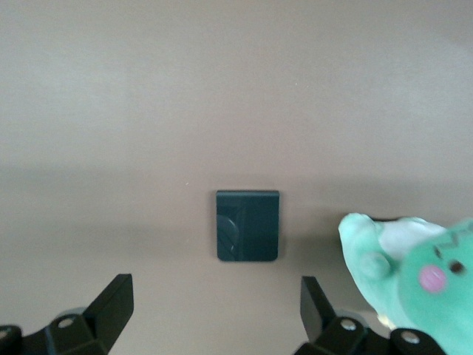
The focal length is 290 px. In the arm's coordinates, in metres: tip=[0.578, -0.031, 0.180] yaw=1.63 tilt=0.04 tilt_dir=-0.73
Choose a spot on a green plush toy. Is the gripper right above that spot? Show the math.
Green plush toy: at (414, 274)
Where the gripper would land: (231, 210)
Error right in the image ≈ 0.138 m
Error up in the image ≈ -0.017 m
Image right, in the arm's axes = (cos(yaw), sin(yaw)) = (cos(1.63), sin(1.63)) = (-0.059, 0.998)
Image up, in the arm's axes = (-sin(yaw), cos(yaw)) = (-0.998, -0.059)
Move = error right * image right + error up * image up = 0.138 * (-0.059, 0.998) + (-0.017) * (-0.998, -0.059) = (0.009, 0.139) m
New position = tip + move = (0.578, -0.031) + (0.009, 0.139) = (0.587, 0.108) m
Length of the move = sqrt(0.009^2 + 0.139^2) = 0.139 m
Lined up (within 0.02 m)? 0.139 >= 0.02, so no
